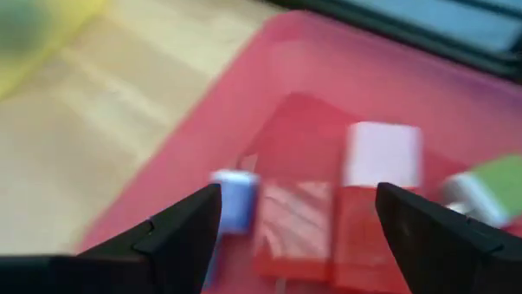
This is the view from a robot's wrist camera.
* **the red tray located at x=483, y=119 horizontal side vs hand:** right
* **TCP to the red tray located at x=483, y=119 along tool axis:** 61 millimetres
